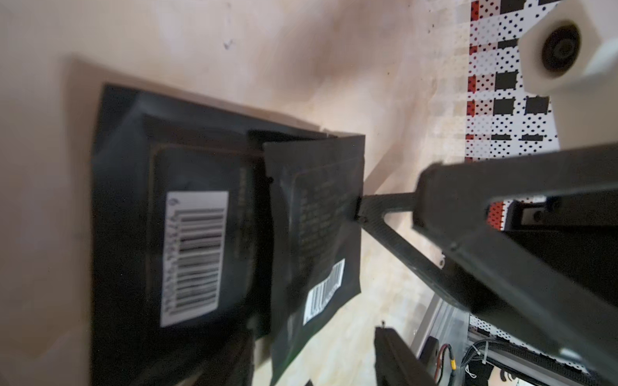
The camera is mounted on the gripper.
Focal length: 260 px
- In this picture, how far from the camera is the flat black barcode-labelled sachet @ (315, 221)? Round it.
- It's about 11 centimetres away.
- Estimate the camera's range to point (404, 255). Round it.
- 15 centimetres.
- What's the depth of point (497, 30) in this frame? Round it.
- About 31 centimetres.
